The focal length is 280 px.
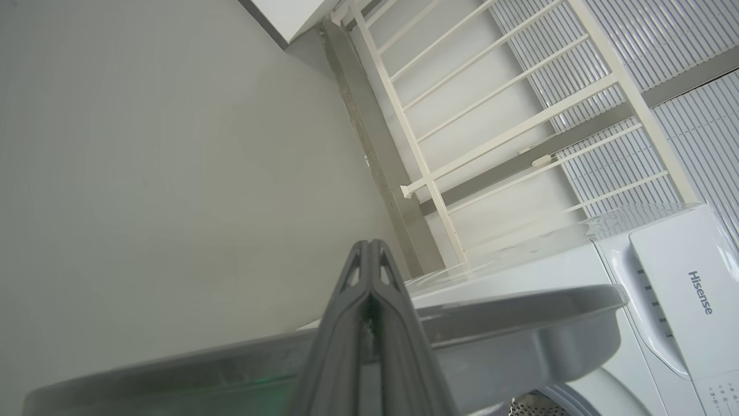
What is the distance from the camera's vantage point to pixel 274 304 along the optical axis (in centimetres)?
78.1

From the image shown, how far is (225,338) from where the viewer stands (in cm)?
63.7

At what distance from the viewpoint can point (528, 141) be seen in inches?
46.45

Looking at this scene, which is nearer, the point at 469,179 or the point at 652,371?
the point at 652,371

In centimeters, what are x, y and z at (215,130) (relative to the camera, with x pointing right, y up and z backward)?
(-44.6, 20.7, -80.0)

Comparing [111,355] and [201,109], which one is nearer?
[111,355]

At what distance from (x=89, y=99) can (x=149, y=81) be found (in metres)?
0.15

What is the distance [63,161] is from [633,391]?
0.98 meters

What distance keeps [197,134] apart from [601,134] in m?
1.37

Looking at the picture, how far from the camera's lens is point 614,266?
0.36 m

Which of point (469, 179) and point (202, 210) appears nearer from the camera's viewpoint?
point (202, 210)

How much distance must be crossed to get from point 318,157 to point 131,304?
2.685ft

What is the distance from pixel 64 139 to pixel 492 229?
1.43m

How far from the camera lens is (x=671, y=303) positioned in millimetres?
325

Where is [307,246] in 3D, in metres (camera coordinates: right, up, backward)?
(-0.213, -0.152, -0.963)

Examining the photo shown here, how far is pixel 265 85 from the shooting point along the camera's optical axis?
3.423 ft

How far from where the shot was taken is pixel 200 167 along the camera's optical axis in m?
0.73

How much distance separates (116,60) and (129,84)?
6.0cm

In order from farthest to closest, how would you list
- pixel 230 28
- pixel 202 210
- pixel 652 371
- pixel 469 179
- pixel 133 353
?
1. pixel 469 179
2. pixel 230 28
3. pixel 202 210
4. pixel 133 353
5. pixel 652 371

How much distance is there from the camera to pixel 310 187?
1.08 m

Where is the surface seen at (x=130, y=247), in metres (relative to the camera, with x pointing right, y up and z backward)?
(-0.475, -0.090, -0.541)

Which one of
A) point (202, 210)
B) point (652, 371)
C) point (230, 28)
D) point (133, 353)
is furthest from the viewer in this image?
point (230, 28)

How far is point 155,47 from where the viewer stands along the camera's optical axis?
72.1 centimetres
